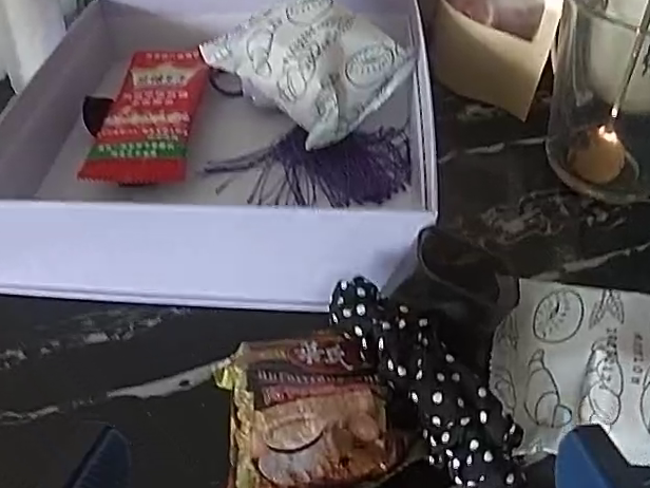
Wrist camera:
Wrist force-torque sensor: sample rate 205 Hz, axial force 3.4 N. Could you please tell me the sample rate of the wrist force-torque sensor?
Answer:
205 Hz
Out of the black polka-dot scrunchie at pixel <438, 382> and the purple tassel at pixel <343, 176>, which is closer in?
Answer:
That would be the black polka-dot scrunchie.
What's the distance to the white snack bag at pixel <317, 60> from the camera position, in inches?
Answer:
It's about 13.5 inches away.
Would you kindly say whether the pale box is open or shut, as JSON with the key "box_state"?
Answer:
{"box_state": "open"}
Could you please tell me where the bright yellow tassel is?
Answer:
The tassel is purple, and it's in the box.
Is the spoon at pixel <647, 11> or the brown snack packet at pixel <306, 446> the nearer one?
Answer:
The nearer one is the brown snack packet.
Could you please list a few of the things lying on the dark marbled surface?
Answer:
Pale box, brown-gold packet, polka-dot fabric, white printed bag, glass
